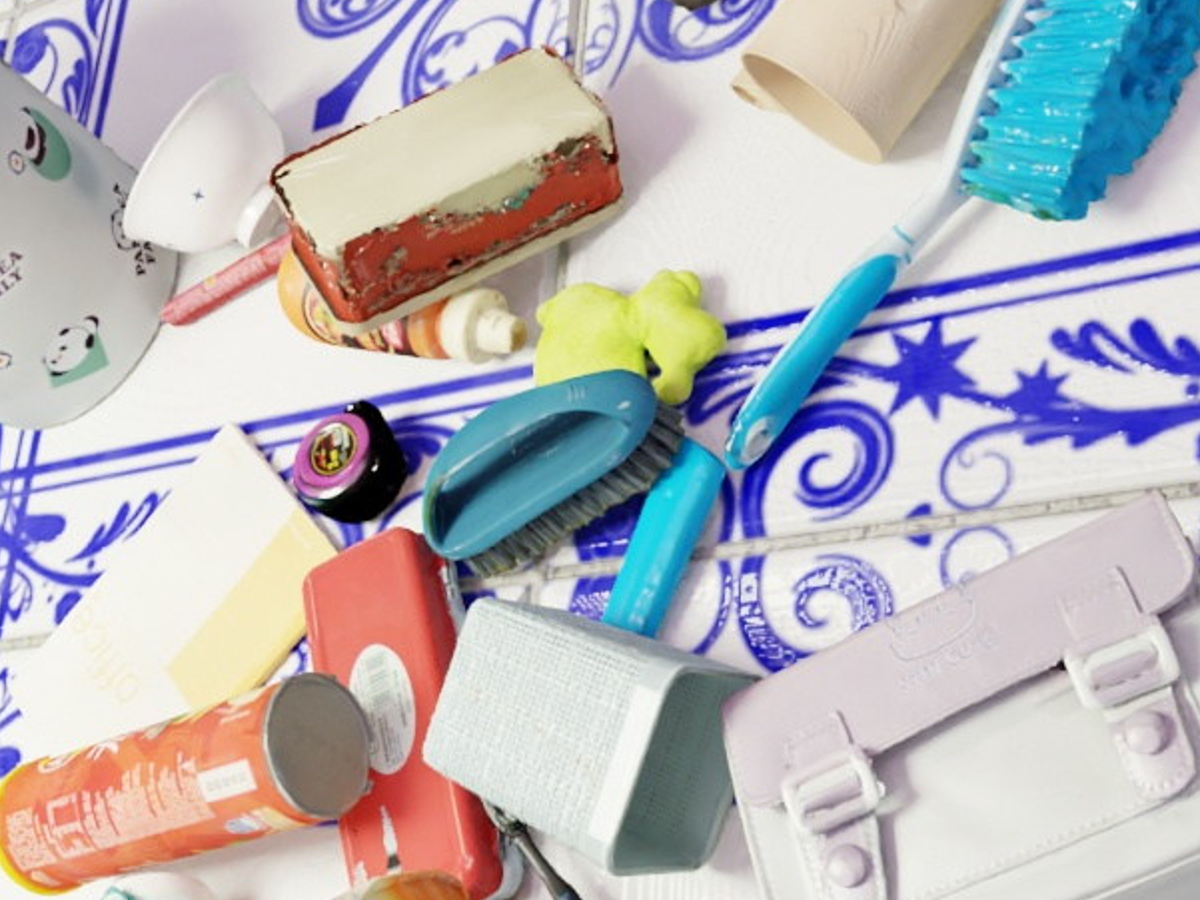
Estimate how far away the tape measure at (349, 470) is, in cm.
96.7
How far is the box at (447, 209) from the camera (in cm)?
93.5
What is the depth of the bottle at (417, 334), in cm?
97.7
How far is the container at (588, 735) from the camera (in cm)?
78.5
